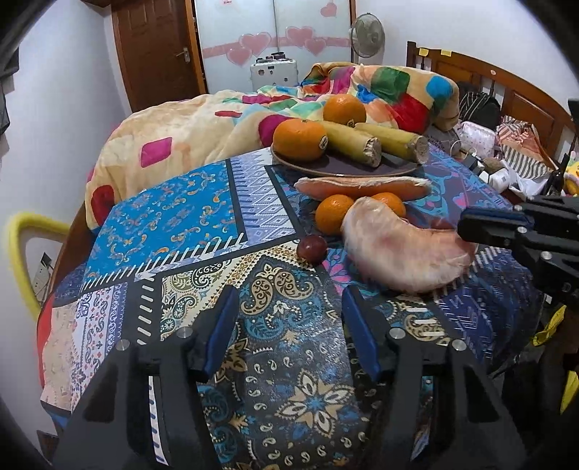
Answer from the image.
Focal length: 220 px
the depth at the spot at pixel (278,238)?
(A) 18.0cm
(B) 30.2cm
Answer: (A)
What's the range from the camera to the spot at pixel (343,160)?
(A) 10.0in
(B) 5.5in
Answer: (A)
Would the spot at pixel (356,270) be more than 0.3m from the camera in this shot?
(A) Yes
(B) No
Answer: (B)
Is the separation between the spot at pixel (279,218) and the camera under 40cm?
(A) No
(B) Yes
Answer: (B)
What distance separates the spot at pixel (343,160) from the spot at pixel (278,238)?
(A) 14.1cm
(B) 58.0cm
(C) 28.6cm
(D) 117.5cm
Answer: (A)
